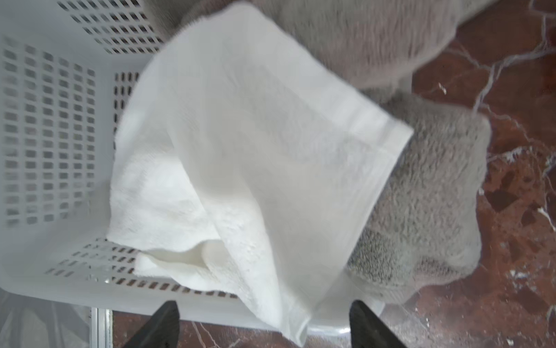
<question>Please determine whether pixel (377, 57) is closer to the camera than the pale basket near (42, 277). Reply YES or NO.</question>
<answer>YES</answer>
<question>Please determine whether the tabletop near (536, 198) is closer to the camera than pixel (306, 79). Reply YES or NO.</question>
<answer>NO</answer>
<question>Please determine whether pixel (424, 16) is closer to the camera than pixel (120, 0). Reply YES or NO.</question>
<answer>YES</answer>
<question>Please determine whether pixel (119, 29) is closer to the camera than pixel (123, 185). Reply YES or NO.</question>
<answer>NO</answer>
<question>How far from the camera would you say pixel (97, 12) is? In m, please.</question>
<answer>0.214 meters</answer>
